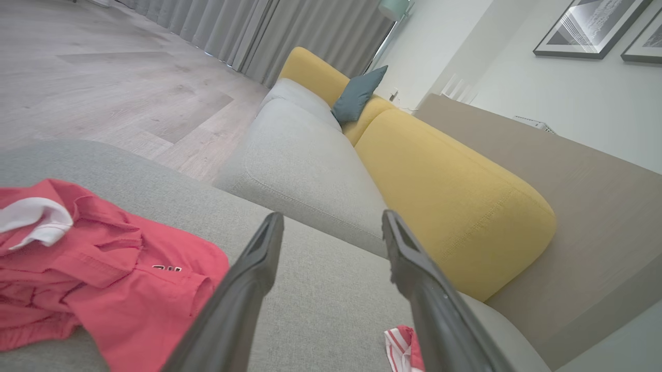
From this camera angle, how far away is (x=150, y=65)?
68.00 inches

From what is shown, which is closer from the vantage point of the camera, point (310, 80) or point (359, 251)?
point (359, 251)

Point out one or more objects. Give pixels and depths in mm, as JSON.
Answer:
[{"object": "blue pillow", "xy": [360, 93], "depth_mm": 1823}, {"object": "yellow backrest", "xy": [455, 206], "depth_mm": 738}]

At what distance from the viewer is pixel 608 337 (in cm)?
72.7

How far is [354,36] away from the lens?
130.56 inches

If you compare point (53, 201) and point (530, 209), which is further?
point (530, 209)

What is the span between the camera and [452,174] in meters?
0.81

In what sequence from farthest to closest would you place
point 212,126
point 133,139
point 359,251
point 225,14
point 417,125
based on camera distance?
point 225,14
point 212,126
point 417,125
point 133,139
point 359,251

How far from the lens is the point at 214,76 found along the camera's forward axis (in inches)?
96.62

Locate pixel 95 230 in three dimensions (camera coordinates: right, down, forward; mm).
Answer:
(-197, 28, 204)

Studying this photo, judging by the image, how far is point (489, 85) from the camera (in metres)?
1.70

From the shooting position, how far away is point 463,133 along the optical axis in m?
1.33

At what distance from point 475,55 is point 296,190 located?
5.943ft

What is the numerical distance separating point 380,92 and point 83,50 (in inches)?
91.84

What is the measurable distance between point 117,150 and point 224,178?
24.7 centimetres

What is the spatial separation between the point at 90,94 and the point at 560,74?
2.28 metres

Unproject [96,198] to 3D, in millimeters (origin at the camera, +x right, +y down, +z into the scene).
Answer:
(-208, 1, 217)

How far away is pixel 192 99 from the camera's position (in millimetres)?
1652
